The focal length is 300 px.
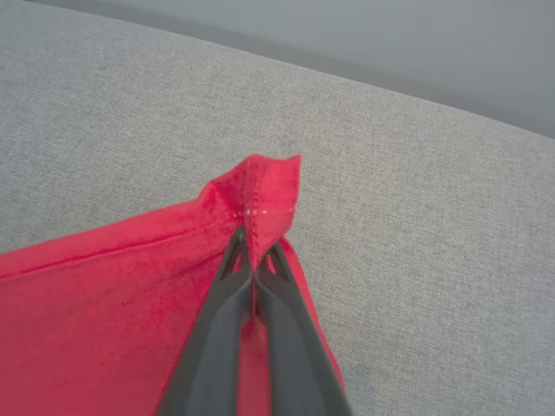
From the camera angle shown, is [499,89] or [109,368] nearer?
[109,368]

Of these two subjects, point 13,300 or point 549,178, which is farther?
point 549,178

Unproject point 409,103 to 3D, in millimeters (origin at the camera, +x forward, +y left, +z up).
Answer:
(274, -115, 91)

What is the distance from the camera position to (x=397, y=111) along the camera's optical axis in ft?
0.887

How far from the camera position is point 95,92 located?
0.237 m

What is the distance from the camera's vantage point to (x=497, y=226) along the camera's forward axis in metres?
0.240

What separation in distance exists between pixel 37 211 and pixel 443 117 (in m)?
0.338

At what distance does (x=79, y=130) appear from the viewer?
22.3cm

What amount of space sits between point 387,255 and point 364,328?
53 millimetres

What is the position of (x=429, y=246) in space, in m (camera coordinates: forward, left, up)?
(0.228, -0.108, -0.028)

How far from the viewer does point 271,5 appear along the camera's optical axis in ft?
1.369

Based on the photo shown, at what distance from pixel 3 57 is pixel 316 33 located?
384 mm

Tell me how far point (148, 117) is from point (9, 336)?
182mm

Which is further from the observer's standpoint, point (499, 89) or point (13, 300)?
point (499, 89)

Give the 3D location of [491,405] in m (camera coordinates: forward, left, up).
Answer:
(0.202, -0.137, -0.127)

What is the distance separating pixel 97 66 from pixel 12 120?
8.5 centimetres

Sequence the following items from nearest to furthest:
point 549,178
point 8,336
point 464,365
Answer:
point 8,336
point 464,365
point 549,178

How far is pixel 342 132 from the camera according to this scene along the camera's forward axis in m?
0.254

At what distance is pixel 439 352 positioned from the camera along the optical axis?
0.207 m

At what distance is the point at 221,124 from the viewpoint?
0.241 metres

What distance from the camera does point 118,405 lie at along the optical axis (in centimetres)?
16.6

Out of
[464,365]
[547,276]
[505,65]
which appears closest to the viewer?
[464,365]

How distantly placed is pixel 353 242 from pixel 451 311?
0.257ft
